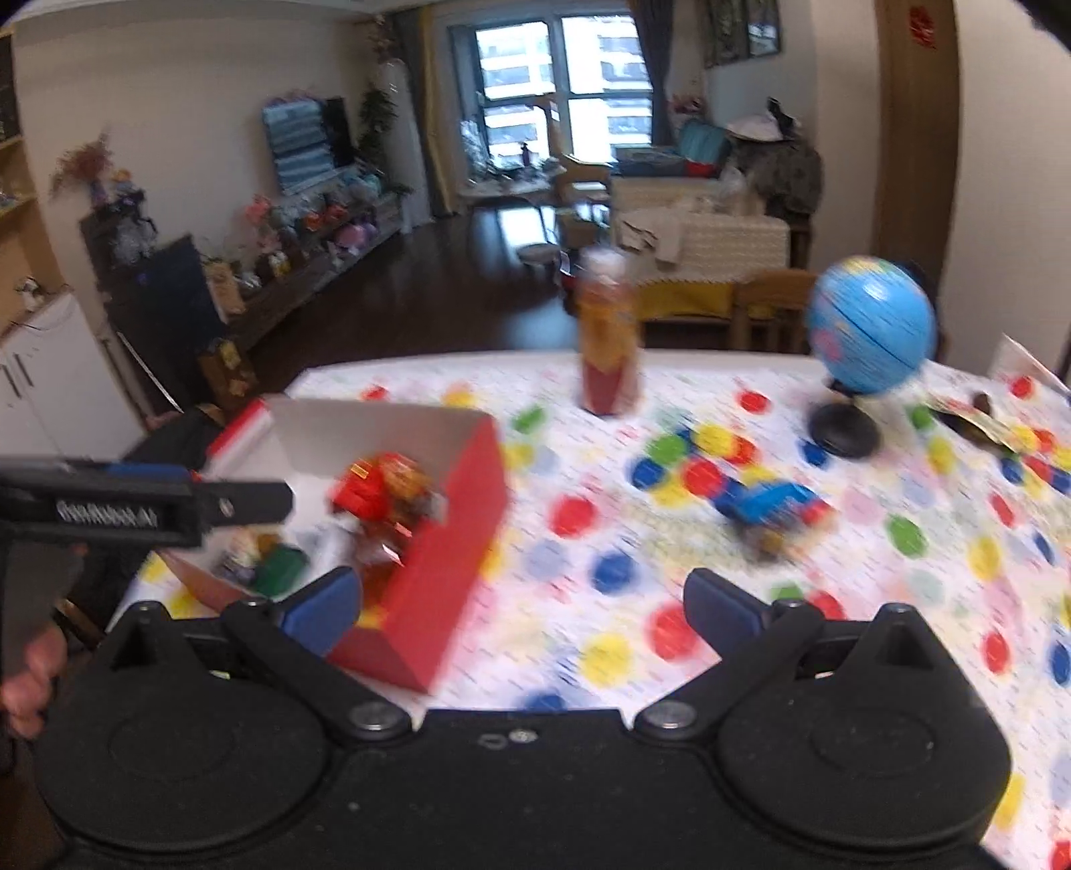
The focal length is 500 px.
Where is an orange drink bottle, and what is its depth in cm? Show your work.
Location: (606, 335)
Endpoints: (578, 332), (639, 328)
Apparent size = sqrt((639 - 578)^2 + (332 - 328)^2) = 61 px
True size ≈ 6.5 cm
Distance from the camera = focal length * true size / apparent size = 500 * 6.5 / 61 = 53.3 cm
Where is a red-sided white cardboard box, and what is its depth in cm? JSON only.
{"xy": [462, 482], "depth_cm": 36.8}
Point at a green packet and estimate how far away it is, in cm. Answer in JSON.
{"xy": [278, 569], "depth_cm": 42.6}
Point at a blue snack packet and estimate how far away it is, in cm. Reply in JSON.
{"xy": [770, 506], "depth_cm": 38.4}
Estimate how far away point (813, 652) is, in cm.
7.4
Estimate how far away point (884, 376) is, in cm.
37.9
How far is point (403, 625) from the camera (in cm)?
29.5
